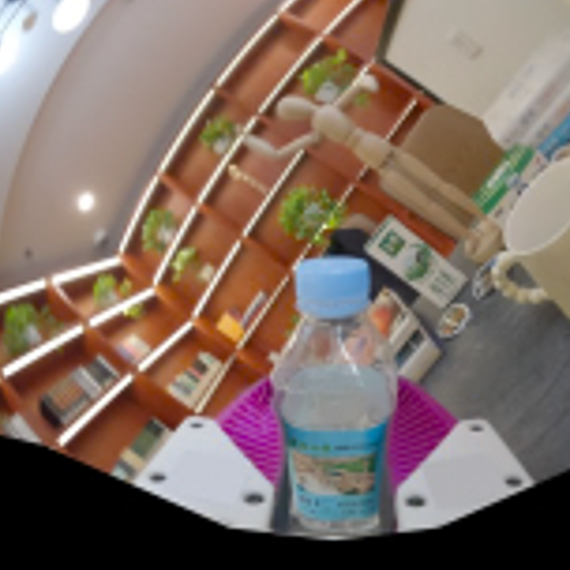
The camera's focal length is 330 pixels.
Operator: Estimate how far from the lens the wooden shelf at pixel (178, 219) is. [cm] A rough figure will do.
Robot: About 253 cm.
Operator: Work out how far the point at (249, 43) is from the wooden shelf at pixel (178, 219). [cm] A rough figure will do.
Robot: Just about 152 cm.
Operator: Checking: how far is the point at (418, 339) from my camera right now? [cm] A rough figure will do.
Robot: Approximately 36 cm.
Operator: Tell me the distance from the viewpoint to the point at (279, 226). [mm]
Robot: Close to 2492 mm.
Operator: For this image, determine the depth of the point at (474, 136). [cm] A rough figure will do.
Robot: About 84 cm from the camera.
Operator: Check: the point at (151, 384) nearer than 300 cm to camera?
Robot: Yes.
